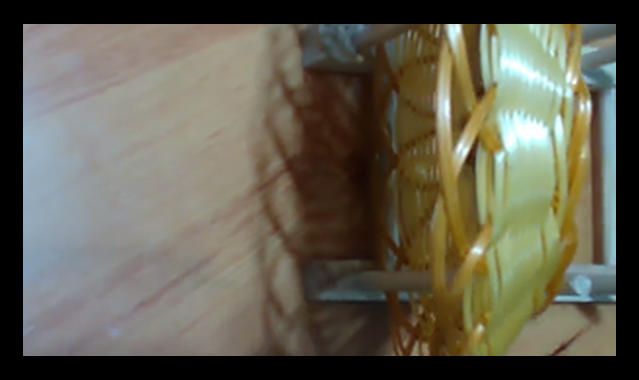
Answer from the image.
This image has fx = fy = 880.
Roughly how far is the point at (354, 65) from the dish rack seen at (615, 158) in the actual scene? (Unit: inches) Looks like 6.2 in.
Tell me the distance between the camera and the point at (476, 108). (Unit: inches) 8.7 in or so.
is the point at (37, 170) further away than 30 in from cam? No.
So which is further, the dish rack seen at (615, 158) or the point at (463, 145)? The dish rack seen at (615, 158) is more distant.
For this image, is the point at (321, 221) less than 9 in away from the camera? No.
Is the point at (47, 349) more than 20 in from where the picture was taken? No.
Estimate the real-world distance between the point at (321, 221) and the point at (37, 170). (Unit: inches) The distance is about 5.3 in.
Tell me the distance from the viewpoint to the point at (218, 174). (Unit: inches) Maybe 15.9 in.
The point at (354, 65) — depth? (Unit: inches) It's 16.6 in away.
